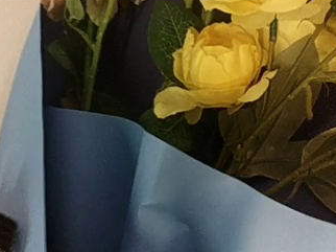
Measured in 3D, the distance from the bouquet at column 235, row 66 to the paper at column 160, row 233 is 86 mm.
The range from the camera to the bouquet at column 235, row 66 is 161 mm.
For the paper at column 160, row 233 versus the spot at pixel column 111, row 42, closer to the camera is the paper at column 160, row 233.
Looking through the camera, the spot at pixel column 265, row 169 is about 187 mm away.
